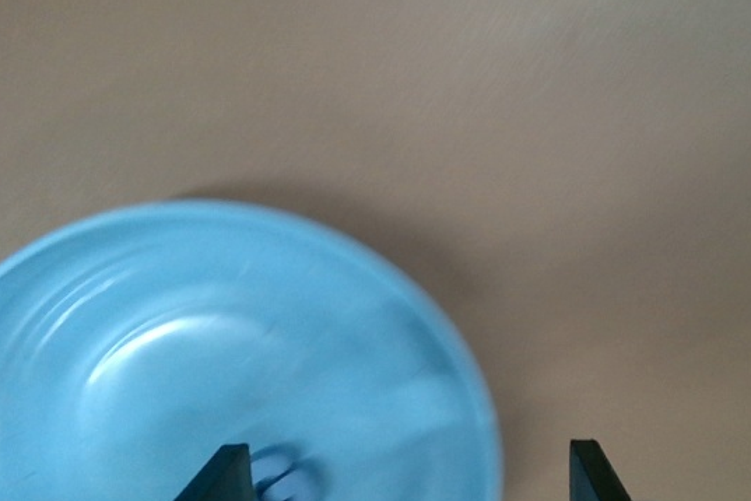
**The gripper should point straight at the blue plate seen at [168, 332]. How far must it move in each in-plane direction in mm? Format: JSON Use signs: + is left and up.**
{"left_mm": 88, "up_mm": 28}

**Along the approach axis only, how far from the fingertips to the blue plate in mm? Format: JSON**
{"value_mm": 33}

